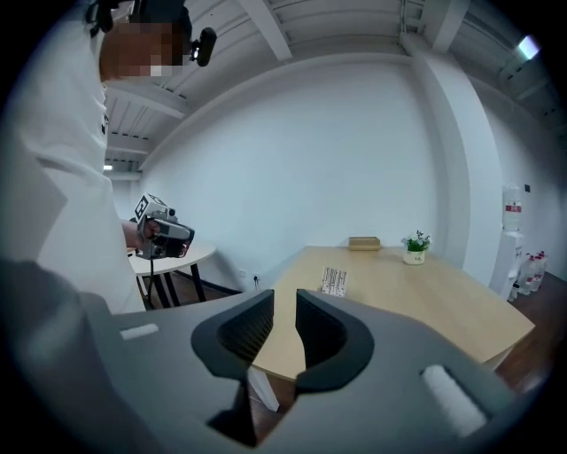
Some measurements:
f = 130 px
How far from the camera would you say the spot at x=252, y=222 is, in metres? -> 1.360 metres
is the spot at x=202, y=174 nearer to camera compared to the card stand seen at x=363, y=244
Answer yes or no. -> No
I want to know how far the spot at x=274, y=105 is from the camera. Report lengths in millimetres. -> 1096 millimetres
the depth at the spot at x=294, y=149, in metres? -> 1.099 metres
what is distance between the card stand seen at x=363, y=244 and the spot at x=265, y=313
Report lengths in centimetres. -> 100.6 centimetres
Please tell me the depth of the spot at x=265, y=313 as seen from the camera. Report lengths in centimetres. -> 8.8 centimetres
